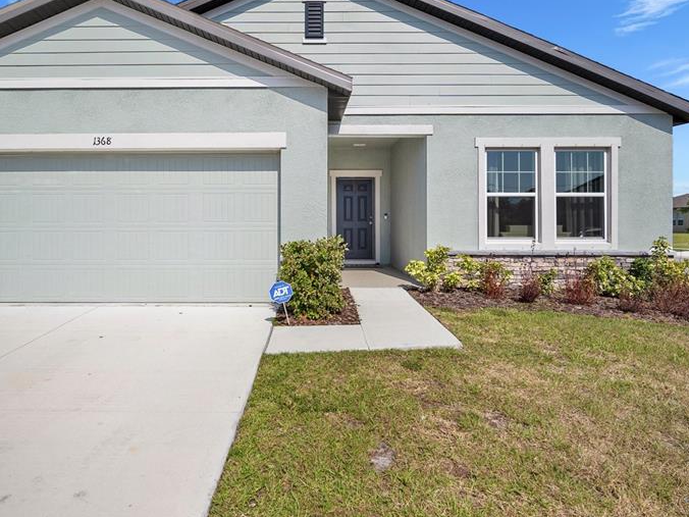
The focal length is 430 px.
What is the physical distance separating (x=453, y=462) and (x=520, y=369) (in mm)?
2140

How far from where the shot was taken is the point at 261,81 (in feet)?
22.6

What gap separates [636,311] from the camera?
7.86 metres

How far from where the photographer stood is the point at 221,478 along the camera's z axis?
9.20 feet

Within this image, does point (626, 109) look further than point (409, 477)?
Yes

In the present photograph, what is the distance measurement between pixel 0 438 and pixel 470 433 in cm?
356

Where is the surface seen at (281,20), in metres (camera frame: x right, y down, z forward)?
(-1.41, -5.33, 9.22)

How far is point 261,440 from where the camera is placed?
3264mm

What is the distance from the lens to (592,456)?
3274 mm

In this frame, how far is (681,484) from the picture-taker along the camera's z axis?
119 inches

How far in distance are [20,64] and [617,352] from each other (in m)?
9.76

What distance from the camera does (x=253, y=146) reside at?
6.94 m

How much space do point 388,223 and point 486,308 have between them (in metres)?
5.05

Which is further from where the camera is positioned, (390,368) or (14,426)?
(390,368)

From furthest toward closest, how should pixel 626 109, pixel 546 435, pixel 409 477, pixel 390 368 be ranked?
1. pixel 626 109
2. pixel 390 368
3. pixel 546 435
4. pixel 409 477

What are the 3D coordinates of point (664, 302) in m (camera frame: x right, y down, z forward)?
(5.41, 0.71, 7.91)

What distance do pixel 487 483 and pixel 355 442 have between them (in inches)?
35.9

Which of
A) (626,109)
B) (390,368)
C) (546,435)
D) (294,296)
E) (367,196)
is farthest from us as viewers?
(367,196)

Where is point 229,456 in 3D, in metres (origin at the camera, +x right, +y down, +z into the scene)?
(-0.81, 1.37, 3.06)

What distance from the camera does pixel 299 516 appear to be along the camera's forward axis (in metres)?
2.51

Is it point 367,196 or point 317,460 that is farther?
point 367,196

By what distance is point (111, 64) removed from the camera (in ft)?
21.9

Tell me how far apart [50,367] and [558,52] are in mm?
10229
